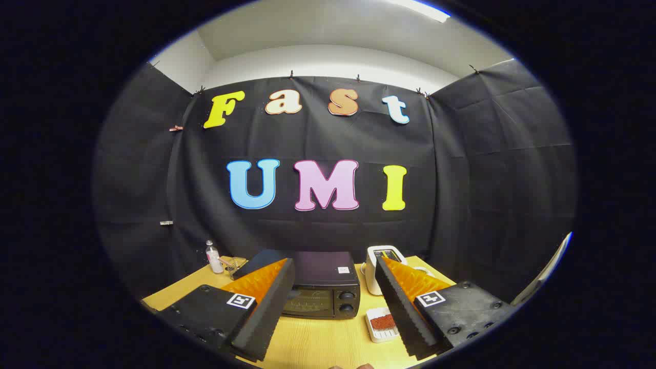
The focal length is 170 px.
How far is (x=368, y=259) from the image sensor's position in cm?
54.6

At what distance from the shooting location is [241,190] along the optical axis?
85.0cm

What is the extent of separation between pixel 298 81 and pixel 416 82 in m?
0.98

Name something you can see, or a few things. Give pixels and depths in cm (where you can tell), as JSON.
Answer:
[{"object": "wooden table", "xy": [307, 343]}, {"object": "toaster oven", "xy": [322, 292], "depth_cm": 30.6}, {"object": "clear container", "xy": [232, 265]}, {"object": "small bottle", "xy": [212, 258], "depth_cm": 51.6}, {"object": "white appliance", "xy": [385, 255]}]

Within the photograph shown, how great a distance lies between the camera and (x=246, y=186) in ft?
2.82

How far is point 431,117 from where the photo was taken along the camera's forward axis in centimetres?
100.1

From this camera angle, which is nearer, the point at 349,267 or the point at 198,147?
the point at 349,267

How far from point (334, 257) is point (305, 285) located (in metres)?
0.18

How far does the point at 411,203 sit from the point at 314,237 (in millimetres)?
630

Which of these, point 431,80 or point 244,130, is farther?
point 431,80

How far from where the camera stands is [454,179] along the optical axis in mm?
880

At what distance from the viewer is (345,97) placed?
0.94 metres

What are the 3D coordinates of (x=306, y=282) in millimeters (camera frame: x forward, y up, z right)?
(319, -233, -59)

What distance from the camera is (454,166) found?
0.88 meters

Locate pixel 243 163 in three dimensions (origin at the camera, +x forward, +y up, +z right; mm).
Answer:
(857, 182, -514)

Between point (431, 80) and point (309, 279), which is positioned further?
point (431, 80)

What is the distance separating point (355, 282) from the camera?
0.32 meters

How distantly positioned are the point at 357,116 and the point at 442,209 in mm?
885
